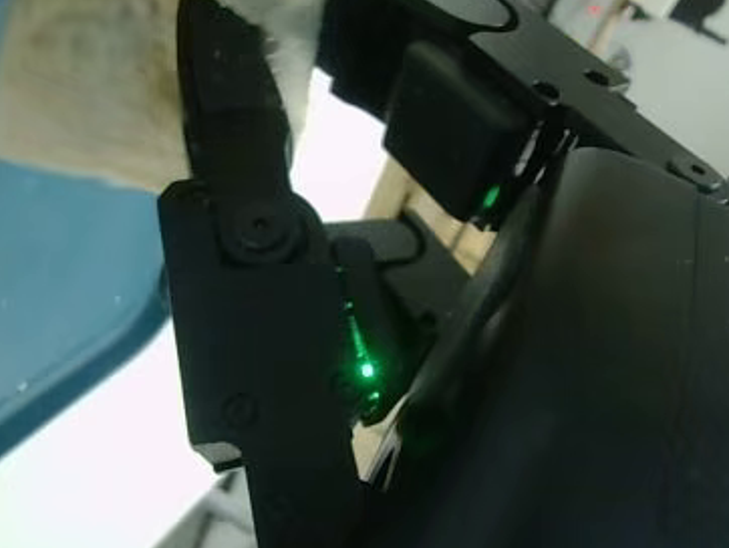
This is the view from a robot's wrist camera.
Depth check: which is nearer the camera, the spot at pixel (x=170, y=446) or the spot at pixel (x=723, y=67)?

the spot at pixel (x=170, y=446)

Depth check: which is nearer the camera, the spot at pixel (x=607, y=25) or the spot at pixel (x=73, y=381)?

the spot at pixel (x=73, y=381)

Next, the distance between the spot at pixel (x=123, y=395) and the spot at pixel (x=91, y=424). Roughly is fine.

2 cm

Need depth of the spot at pixel (x=123, y=395) from the camera. Roughly is fine.

33 cm

So how far is the spot at pixel (x=65, y=504) from the spot at pixel (x=170, y=446)? Roughly is fine.

11 cm

how far away is the spot at pixel (x=723, y=67) from the spot at pixel (x=607, y=25)
Roughly is fine.

99 cm

